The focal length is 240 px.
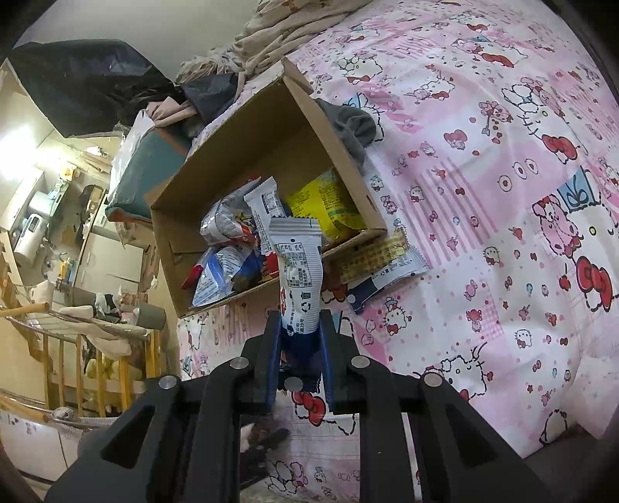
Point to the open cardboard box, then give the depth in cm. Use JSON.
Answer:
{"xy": [271, 128], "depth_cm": 26.9}

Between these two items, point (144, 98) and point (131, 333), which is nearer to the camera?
point (144, 98)

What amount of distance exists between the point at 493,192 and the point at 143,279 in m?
2.88

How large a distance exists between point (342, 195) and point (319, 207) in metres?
0.03

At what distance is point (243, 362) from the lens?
7.6cm

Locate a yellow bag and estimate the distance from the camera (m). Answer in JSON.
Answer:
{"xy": [325, 201], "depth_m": 0.232}

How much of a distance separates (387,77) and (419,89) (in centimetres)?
7.6

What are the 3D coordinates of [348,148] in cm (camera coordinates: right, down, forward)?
(6.2, -13.7, 27.3)

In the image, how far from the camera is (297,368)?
10.4 centimetres

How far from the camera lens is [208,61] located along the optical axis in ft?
2.59

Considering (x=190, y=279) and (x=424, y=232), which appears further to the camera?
(x=190, y=279)

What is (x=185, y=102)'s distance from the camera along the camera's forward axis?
0.80 metres

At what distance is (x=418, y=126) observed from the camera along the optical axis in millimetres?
239

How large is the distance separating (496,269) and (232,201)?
30.2 cm

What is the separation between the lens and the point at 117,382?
1171 millimetres

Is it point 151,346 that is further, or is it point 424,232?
point 151,346

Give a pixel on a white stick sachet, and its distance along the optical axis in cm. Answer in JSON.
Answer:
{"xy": [300, 271], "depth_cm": 10.8}

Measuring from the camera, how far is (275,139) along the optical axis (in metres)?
0.29

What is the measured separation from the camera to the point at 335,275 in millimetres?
273

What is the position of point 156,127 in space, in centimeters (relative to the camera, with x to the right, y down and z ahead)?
(-59.6, -54.3, 75.3)
